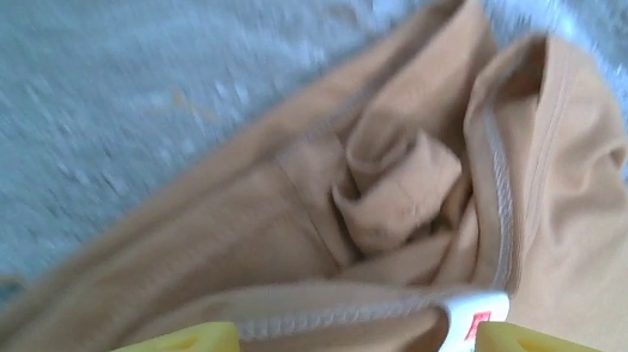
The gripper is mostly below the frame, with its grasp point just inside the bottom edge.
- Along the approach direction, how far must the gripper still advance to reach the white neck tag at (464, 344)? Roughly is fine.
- 1 in
